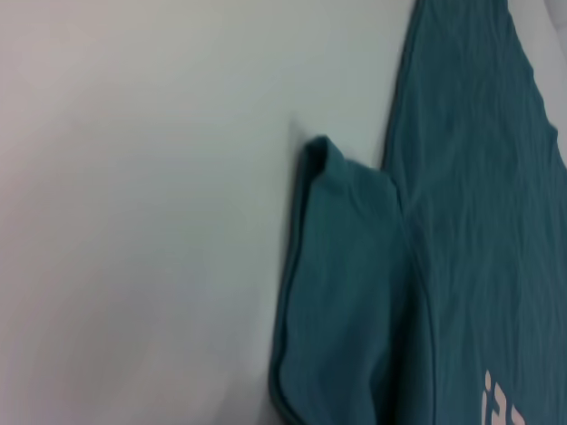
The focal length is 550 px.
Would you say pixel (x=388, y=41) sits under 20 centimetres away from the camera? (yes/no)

No.

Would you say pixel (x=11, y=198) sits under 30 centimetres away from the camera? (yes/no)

Yes.

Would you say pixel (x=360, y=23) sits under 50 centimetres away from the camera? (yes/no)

Yes.

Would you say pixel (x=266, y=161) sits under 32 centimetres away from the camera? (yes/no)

Yes.

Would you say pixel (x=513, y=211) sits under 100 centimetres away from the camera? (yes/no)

Yes.

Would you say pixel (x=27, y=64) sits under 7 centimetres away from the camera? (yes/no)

No.

